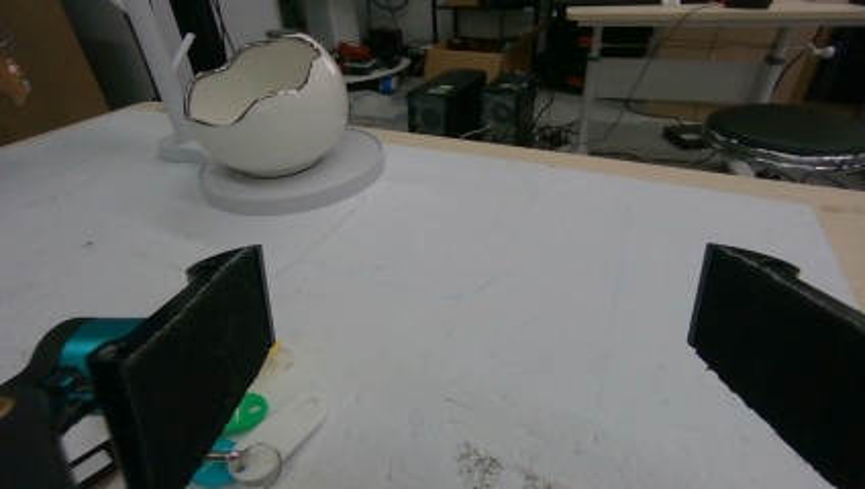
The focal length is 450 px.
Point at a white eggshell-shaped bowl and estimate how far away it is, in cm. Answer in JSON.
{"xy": [266, 106], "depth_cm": 32.1}
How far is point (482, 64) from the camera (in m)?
2.371
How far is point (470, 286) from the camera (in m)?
0.272
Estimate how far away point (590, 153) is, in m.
1.955
